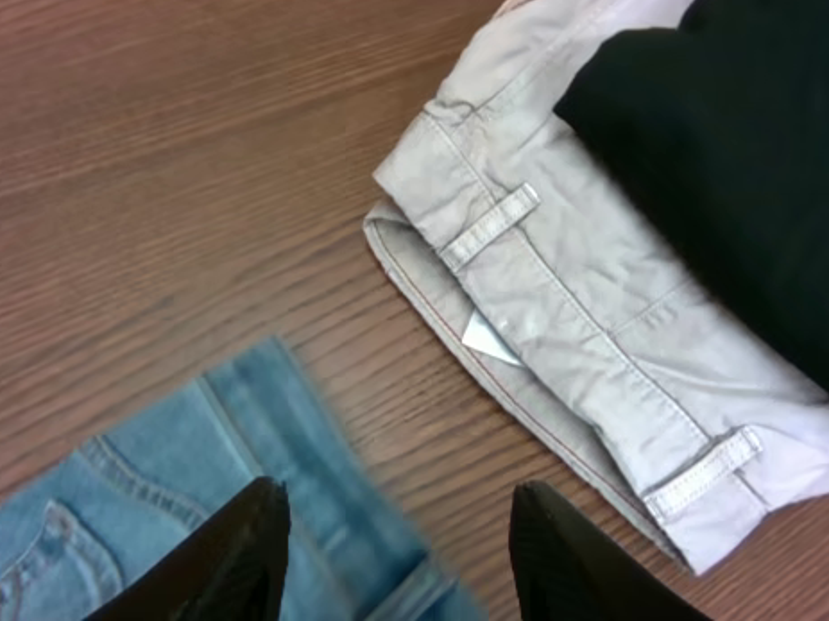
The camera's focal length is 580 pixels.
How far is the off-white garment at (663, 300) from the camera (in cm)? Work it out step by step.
Real size ≈ 25.1 cm
Endpoints: (483, 28), (795, 500)
Size in pixels = √((795 − 483)² + (500 − 28)²) = 566 px
Distance = focal length × real size ÷ size in pixels = 580 × 25.1 ÷ 566 = 25.7 cm
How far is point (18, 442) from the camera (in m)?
0.269
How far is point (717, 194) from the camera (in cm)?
22.5
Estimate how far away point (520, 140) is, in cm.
27.8
